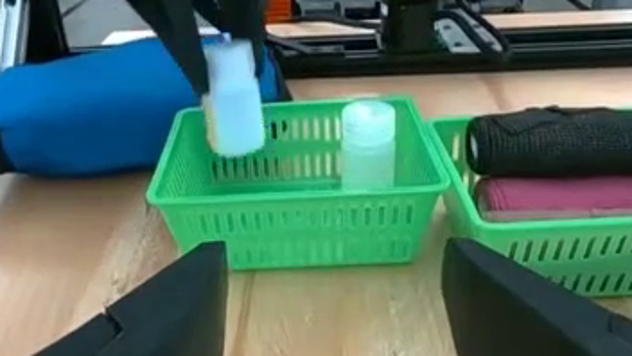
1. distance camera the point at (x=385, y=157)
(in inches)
about 13.2 in
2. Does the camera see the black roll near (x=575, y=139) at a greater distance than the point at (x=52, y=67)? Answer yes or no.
no
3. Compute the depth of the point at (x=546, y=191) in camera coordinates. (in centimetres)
about 31.1 cm
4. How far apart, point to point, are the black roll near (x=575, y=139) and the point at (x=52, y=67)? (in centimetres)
about 37.1 cm
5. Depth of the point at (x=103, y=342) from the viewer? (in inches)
about 2.5 in
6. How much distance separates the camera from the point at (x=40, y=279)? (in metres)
about 0.321 m
